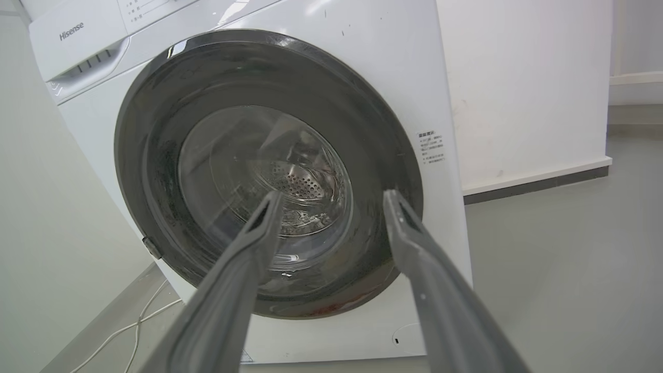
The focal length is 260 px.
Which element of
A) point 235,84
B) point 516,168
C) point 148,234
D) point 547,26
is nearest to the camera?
point 235,84

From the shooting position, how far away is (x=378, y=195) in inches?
14.28

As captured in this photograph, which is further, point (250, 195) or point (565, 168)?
point (565, 168)

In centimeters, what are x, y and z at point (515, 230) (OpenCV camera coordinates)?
(60.6, 15.0, 82.0)

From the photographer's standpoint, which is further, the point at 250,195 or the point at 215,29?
the point at 250,195

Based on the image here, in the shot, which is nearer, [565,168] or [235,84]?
[235,84]

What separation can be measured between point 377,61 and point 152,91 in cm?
30.8

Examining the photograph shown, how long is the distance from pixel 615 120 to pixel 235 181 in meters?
1.60

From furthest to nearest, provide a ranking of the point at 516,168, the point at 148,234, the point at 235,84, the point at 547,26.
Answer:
the point at 516,168, the point at 547,26, the point at 148,234, the point at 235,84

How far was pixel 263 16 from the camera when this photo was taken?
0.32m

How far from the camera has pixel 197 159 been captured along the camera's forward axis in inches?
17.20

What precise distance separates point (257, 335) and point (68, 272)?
0.91 meters

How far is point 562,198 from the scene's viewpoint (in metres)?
0.87

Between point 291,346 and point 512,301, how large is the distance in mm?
554

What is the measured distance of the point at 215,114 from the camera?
37.9 centimetres

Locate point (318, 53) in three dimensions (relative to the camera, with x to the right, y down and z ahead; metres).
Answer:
(-0.012, -0.147, 0.286)

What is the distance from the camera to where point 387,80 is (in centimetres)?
32.5

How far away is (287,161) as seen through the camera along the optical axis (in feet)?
1.43

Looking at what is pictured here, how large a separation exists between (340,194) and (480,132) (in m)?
0.71

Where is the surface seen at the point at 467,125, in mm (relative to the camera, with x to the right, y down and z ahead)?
(478, -205, 879)

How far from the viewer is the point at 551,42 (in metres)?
0.73

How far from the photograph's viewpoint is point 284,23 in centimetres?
31.6

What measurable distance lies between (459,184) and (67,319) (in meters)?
1.43
